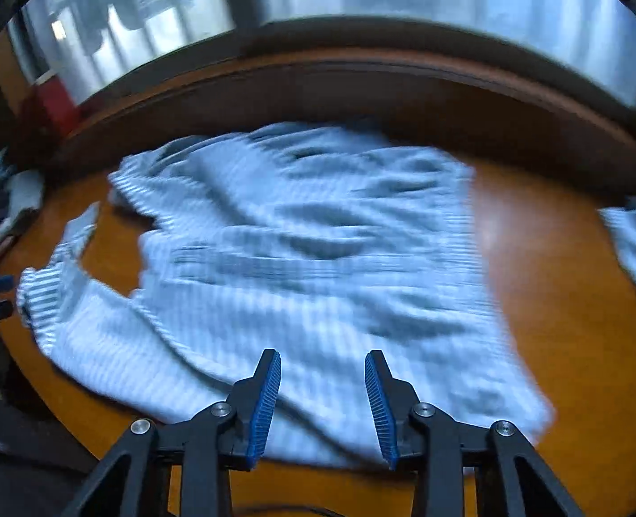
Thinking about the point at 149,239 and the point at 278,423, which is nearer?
the point at 278,423

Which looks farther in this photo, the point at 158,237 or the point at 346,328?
the point at 158,237

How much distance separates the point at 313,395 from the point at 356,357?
0.034 metres

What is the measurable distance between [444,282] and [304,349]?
0.348ft

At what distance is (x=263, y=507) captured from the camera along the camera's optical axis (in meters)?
0.111

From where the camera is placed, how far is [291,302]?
0.182 m

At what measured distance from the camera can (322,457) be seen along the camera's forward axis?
0.126 m

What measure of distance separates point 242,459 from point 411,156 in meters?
0.278

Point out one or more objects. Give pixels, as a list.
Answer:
- table [562, 335]

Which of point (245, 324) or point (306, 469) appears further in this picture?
point (245, 324)

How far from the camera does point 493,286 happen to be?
0.575 ft

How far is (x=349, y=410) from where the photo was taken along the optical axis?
13.7cm

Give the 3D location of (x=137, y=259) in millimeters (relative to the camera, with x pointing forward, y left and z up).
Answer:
(235, 181, 3)

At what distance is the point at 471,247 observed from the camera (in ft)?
0.642

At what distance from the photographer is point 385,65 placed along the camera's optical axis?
9.75 inches

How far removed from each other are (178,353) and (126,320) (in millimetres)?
68

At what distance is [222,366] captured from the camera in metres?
0.161

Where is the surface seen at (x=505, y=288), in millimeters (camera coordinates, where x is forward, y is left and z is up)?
(173, -141, -19)
